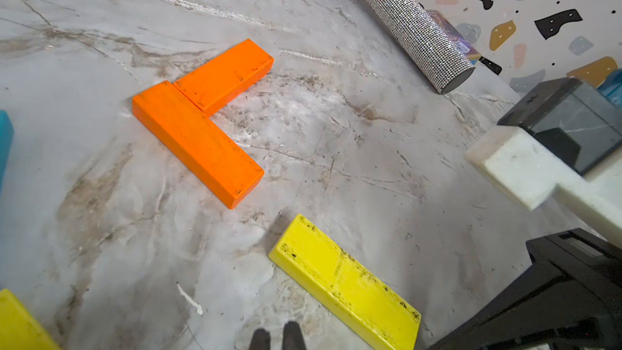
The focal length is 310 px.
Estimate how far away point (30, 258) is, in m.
0.14
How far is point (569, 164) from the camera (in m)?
0.12
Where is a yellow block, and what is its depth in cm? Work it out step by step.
Pixel: (376, 313)
Endpoints: (282, 235), (414, 345)
Size in pixels = √((414 − 282)² + (345 − 235)²) = 172 px
Physical size ≈ 8.9 cm
Distance from the camera = focal length × physical size / size in pixels = 310 × 8.9 / 172 = 16.0 cm
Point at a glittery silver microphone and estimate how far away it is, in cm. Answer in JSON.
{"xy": [413, 27], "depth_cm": 34.7}
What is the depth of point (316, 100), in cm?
27.1
